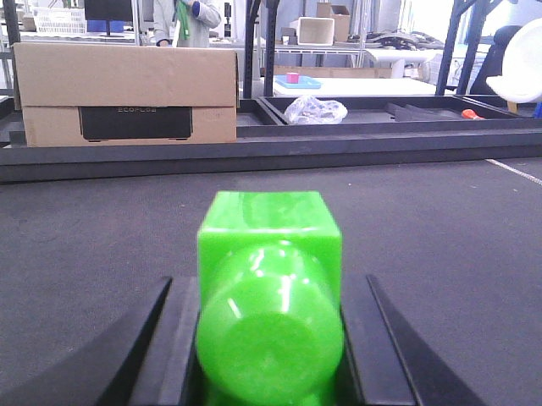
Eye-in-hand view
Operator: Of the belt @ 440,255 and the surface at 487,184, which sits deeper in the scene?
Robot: the surface at 487,184
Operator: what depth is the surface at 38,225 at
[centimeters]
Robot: around 74.3 cm
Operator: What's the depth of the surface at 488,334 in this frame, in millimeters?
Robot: around 539 mm
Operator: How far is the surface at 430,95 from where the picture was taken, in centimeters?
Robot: around 209.4 cm
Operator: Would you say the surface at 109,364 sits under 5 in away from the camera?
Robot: yes
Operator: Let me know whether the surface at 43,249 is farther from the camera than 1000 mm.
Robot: no
